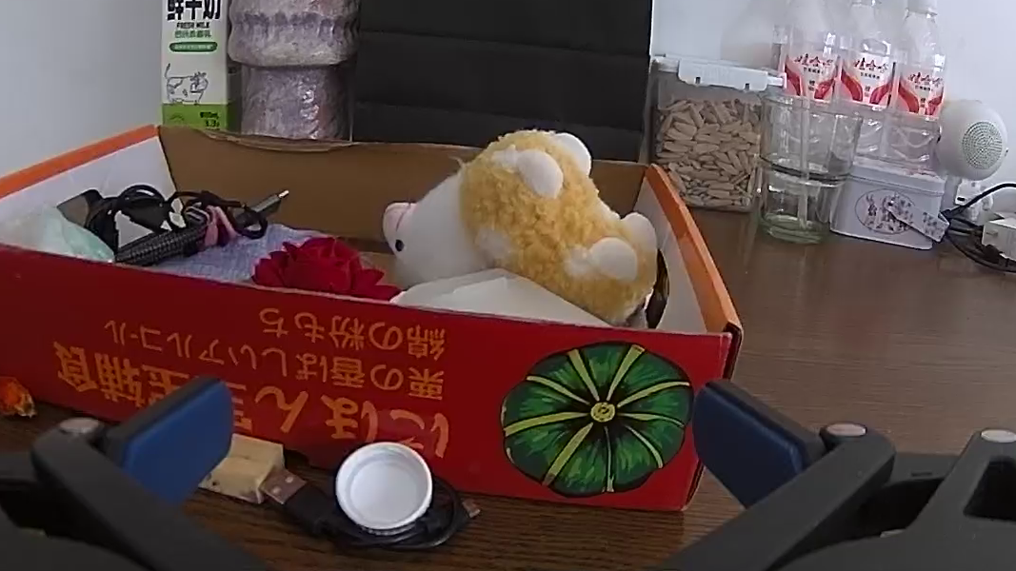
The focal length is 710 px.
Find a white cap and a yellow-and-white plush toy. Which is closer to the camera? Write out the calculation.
White cap: at (381, 480), depth ≈ 21.3 cm
Yellow-and-white plush toy: at (524, 209), depth ≈ 30.5 cm
Comparison: 21.3 < 30.5
Answer: white cap
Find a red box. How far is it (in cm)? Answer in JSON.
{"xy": [323, 377], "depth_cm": 22.0}
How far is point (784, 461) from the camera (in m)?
0.09
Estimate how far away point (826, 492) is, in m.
0.07
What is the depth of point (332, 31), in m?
0.63
